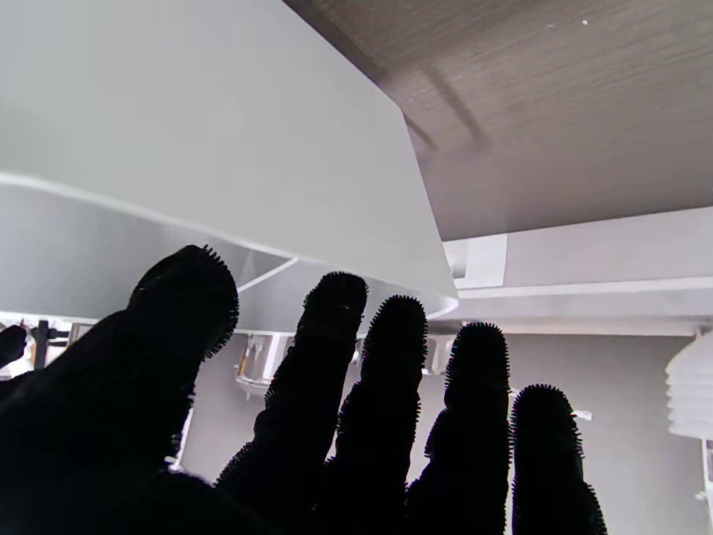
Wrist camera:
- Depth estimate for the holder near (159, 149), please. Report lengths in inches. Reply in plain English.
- It's 2.6 inches away.
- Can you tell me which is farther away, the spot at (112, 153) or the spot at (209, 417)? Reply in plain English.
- The spot at (209, 417) is more distant.
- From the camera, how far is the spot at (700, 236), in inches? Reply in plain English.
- Around 12.7 inches.
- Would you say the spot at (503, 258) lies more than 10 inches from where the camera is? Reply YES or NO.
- YES
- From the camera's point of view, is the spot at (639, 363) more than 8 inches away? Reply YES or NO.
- YES
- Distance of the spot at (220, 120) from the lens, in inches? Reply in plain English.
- Around 3.2 inches.
